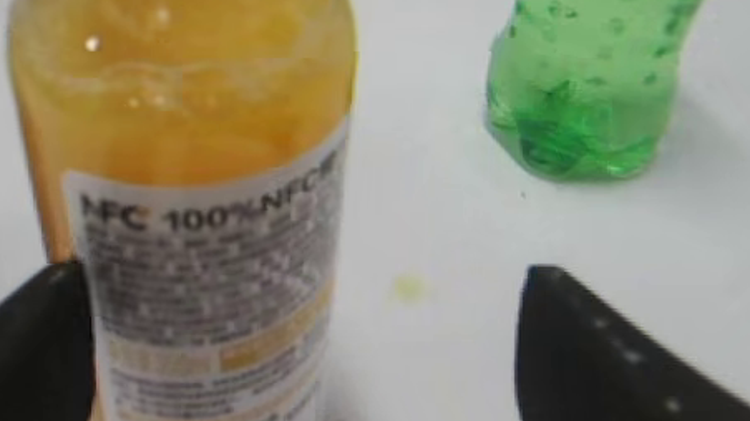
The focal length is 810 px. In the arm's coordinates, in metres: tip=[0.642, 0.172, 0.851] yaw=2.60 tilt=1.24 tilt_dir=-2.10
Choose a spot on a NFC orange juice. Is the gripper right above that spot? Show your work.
NFC orange juice: pixel (188, 231)
Spot straight below the gripper: (302, 419)
Offset right in the picture ≈ -0.016 m
Offset up in the picture ≈ 0.001 m
Picture right, in the arm's axes = (cos(yaw), sin(yaw)) = (cos(2.60), sin(2.60)) = (-0.857, 0.516)
Picture up, in the arm's axes = (-sin(yaw), cos(yaw)) = (-0.516, -0.857)
Move = offset right · picture right + offset up · picture up = -0.016 · (-0.857, 0.516) + 0.001 · (-0.516, -0.857) = (0.013, -0.009) m
Target = tip + move = (0.642, 0.172) + (0.013, -0.009) = (0.655, 0.163) m
Distance to move = √(0.013² + (-0.009)²) = 0.016 m
Lined up (within 0.02 m)? 0.016 < 0.02, so yes
